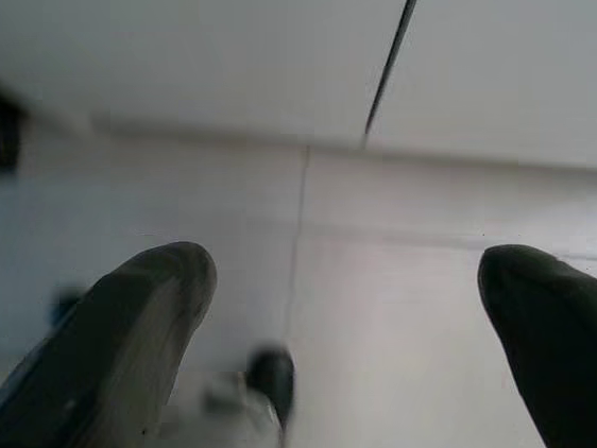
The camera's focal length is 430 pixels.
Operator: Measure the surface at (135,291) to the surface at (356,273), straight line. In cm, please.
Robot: 57.6 cm
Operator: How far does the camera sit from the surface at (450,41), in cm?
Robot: 34.1 cm
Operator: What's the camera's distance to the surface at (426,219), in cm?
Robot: 63.1 cm
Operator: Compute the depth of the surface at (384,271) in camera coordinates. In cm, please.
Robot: 62.9 cm
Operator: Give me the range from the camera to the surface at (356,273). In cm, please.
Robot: 63.3 cm
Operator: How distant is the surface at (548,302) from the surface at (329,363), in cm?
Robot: 57.9 cm
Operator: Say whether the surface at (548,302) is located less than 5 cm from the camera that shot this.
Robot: Nope
